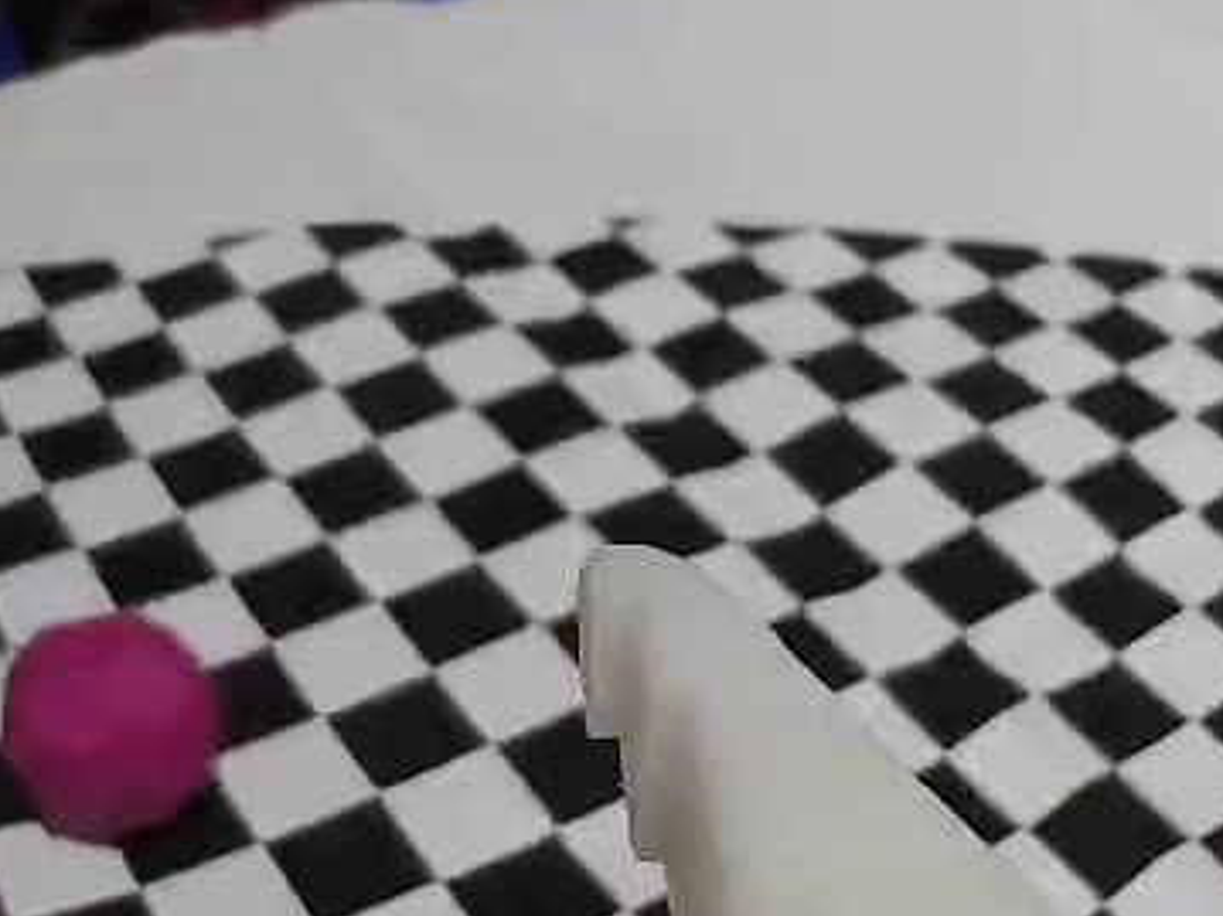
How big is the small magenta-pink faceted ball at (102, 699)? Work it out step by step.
Actual size ≈ 3.1 cm
Endpoints: (77, 624), (144, 825)
Size in pixels = sqrt((144 - 77)^2 + (825 - 624)^2) = 212 px
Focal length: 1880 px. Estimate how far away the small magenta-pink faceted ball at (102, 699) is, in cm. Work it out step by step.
Depth = focal length * actual size / size in pixels = 1880 * 3.1 / 212 = 27.5 cm
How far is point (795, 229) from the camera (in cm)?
41.4
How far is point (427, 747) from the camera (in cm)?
28.7
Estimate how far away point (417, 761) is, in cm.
28.5
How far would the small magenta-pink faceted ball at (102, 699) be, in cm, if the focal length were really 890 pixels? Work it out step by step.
Depth = focal length * actual size / size in pixels = 890 * 3.1 / 212 = 13.0 cm
